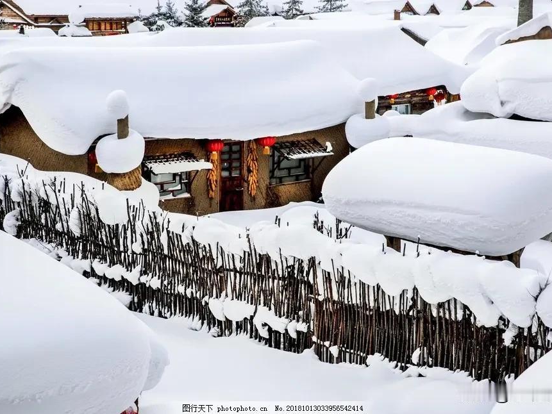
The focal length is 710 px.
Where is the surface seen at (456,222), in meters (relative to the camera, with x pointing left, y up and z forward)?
(-1.71, -0.14, 6.75)

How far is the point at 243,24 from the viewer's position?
4323cm

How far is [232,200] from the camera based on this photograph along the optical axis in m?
14.8

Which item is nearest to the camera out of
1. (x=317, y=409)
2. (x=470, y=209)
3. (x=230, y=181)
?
(x=317, y=409)

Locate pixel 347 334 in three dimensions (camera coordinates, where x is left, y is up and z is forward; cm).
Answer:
(-65, -116, 646)

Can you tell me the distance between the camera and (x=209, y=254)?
7.24 meters

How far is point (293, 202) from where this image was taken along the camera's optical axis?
15.5 meters

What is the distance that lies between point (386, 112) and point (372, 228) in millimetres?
9745

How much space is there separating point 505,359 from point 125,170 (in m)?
8.17

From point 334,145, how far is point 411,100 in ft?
17.8

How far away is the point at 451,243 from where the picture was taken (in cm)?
697

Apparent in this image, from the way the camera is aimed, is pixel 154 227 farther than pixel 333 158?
No

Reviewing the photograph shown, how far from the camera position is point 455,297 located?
5.67 m

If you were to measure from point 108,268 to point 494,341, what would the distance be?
15.4 feet

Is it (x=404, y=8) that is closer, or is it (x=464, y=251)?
(x=464, y=251)

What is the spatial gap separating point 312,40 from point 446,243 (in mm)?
11166

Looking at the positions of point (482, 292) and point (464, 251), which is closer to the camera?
point (482, 292)

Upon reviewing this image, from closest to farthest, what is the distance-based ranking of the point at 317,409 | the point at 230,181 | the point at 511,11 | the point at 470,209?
the point at 317,409
the point at 470,209
the point at 230,181
the point at 511,11

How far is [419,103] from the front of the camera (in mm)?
21399

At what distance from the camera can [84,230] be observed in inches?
346

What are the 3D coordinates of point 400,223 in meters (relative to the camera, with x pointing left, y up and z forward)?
(-1.25, -0.16, 7.14)

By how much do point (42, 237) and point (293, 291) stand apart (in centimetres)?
445

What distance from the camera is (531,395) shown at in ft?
9.08
